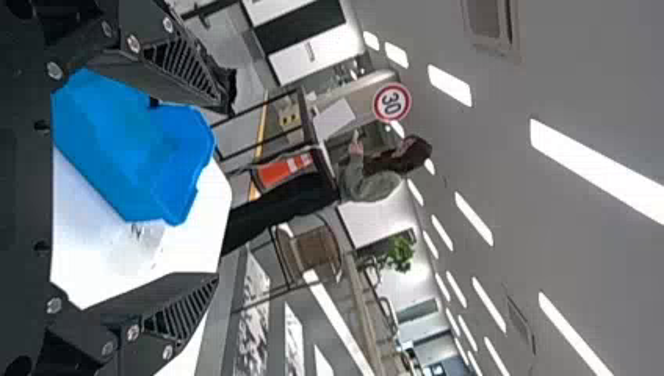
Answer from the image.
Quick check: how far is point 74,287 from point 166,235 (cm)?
Point 74,287 and point 166,235 sit about 19.9 cm from each other.

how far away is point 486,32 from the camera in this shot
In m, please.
Point 486,32 lies at roughly 2.958 m from the camera.

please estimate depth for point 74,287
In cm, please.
From the viewpoint of this photo, point 74,287 is 36.3 cm away.

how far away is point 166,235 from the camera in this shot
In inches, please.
The camera is separated from point 166,235 by 22.0 in.

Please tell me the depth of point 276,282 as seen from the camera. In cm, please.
The distance from the camera to point 276,282 is 321.7 cm.

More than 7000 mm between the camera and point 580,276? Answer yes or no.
no

